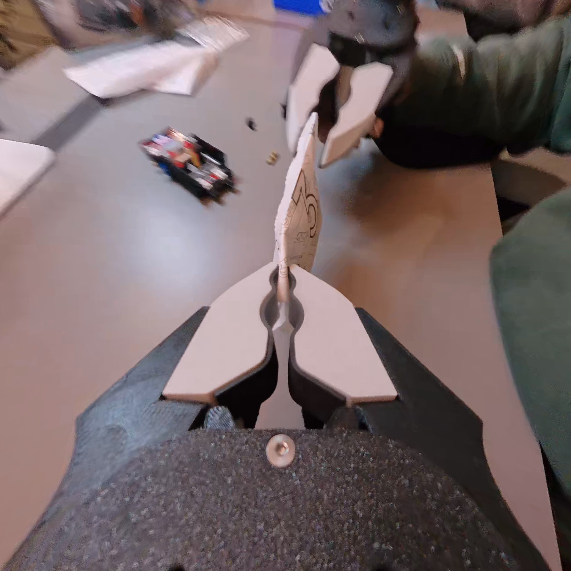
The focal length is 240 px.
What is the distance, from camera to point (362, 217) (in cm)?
28.4

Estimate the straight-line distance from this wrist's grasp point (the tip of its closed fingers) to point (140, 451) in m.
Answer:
0.107

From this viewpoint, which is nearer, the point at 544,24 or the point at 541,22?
the point at 544,24

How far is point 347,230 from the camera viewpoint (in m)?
0.275

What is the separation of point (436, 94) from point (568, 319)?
0.873ft

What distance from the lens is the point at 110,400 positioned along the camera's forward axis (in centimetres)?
6.1

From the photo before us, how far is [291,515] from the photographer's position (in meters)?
0.041

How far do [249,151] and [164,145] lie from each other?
0.346 feet

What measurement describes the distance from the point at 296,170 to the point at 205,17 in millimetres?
668

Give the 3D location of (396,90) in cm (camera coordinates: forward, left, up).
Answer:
(18.9, -8.7, 15.3)

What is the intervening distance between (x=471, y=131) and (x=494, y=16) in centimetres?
60.6

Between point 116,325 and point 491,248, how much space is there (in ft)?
1.295

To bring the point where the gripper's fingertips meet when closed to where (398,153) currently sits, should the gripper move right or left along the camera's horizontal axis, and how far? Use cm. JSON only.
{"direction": "right", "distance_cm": 15.3}

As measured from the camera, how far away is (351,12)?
19.9 cm

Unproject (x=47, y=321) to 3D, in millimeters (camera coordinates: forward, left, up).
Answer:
(213, 212, -32)

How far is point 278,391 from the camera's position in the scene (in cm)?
19.5

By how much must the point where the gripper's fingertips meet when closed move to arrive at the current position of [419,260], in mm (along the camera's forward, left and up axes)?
(116, -146, 17)

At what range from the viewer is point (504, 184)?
0.370 m

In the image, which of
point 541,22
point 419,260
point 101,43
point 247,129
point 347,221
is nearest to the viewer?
point 419,260

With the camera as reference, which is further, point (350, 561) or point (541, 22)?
point (541, 22)

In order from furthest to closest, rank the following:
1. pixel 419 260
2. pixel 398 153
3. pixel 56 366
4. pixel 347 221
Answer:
pixel 398 153
pixel 347 221
pixel 419 260
pixel 56 366

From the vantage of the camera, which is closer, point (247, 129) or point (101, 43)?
point (247, 129)

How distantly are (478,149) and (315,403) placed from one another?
415mm

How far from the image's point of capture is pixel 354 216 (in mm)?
284

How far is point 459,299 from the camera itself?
9.44 inches

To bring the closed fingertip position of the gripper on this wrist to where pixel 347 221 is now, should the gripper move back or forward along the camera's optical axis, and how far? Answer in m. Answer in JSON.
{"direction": "forward", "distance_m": 0.137}

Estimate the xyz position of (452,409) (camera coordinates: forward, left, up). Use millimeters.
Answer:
(61, -43, -32)
